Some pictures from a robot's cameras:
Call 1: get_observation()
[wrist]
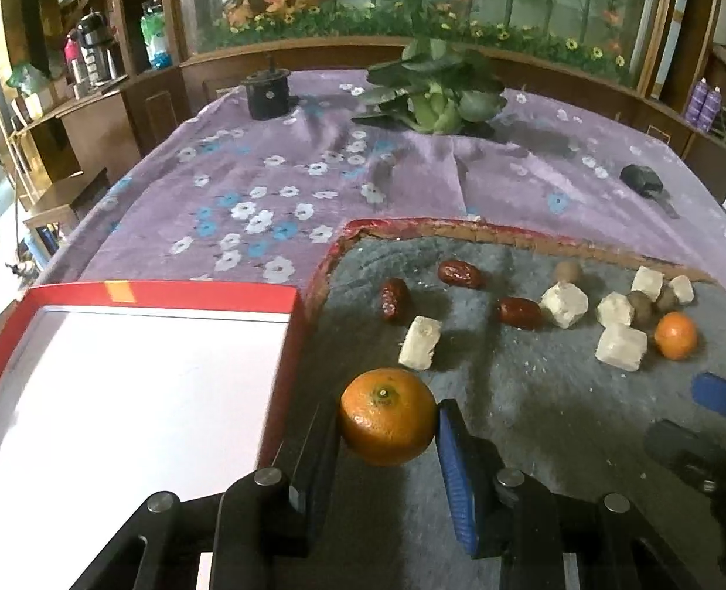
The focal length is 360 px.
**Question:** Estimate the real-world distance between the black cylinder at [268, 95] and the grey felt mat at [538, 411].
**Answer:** ~475 mm

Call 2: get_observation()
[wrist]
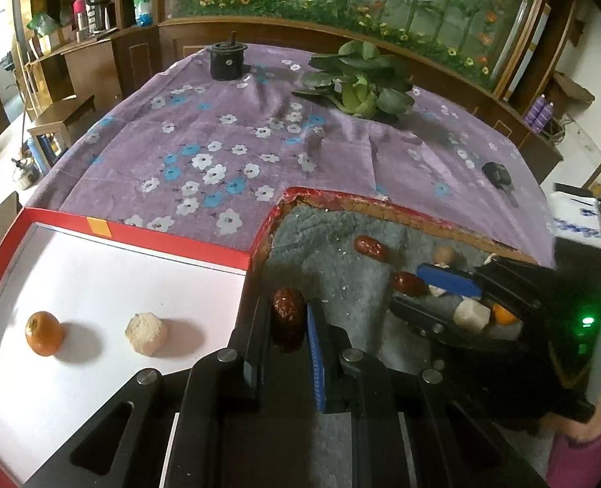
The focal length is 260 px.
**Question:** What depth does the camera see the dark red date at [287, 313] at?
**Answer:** ~112 mm

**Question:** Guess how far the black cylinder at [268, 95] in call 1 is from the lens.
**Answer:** ~424 mm

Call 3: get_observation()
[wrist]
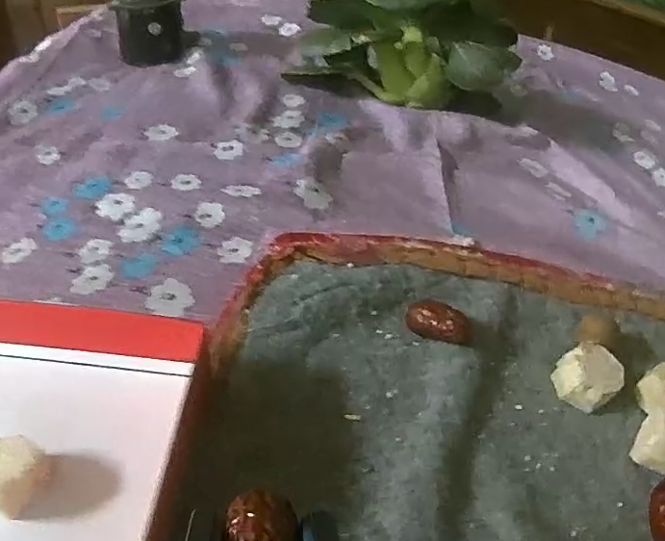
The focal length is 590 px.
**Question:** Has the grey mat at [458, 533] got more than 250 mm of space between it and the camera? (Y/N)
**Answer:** N

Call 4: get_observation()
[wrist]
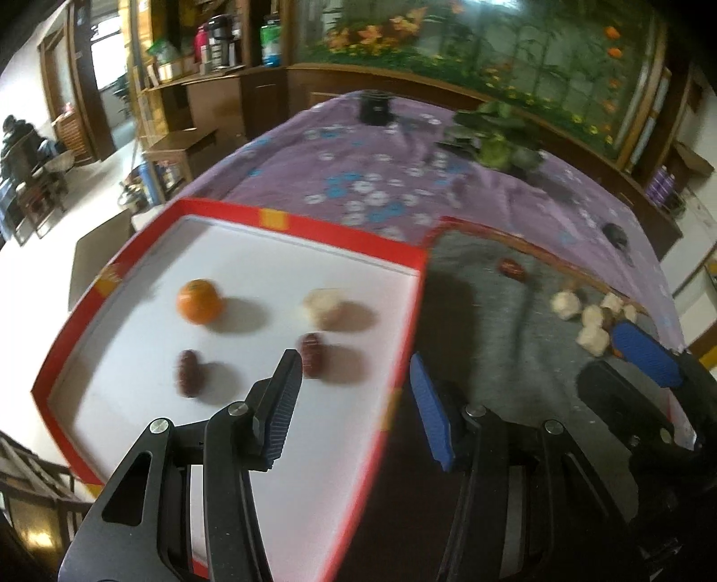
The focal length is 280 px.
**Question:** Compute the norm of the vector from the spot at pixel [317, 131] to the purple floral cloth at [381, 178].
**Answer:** ~172 mm

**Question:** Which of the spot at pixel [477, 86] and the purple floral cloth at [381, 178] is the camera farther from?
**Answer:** the spot at pixel [477, 86]

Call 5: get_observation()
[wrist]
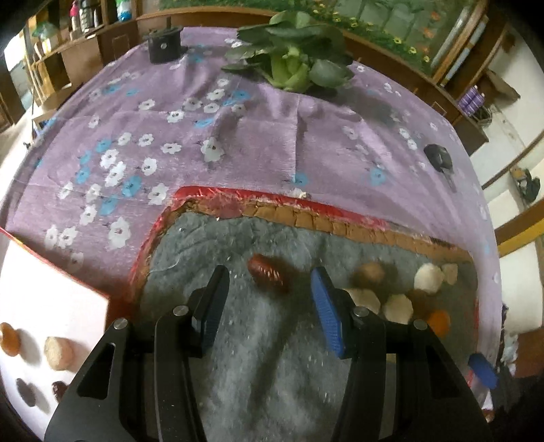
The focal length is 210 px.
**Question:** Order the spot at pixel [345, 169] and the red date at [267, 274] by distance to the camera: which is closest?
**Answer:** the red date at [267, 274]

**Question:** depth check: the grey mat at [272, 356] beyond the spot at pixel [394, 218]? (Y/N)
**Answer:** N

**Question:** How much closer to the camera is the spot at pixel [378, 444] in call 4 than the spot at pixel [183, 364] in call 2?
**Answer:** 21 mm

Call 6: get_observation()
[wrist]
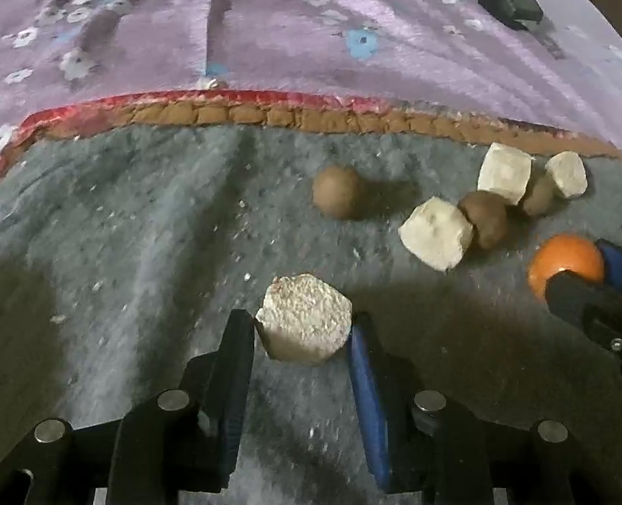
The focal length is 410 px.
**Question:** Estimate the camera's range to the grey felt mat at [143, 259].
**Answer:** ~143 mm

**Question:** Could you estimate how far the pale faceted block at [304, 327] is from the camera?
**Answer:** ~115 mm

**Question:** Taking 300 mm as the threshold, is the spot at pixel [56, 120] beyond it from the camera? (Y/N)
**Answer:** N

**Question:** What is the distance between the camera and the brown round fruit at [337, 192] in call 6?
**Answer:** ~152 mm

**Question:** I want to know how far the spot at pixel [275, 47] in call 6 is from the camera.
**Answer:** ~214 mm

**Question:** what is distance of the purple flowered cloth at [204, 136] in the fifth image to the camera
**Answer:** ~185 mm

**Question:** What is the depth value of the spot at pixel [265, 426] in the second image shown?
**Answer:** ~133 mm

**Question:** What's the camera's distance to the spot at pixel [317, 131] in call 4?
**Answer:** ~401 mm

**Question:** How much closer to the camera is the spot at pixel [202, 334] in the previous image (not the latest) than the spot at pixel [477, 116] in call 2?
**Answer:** 1022 mm

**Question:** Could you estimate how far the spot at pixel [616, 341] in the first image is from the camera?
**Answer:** ~173 mm

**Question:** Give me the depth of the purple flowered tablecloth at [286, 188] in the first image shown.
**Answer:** ~319 mm

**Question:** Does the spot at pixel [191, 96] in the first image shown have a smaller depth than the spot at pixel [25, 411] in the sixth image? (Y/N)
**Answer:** N

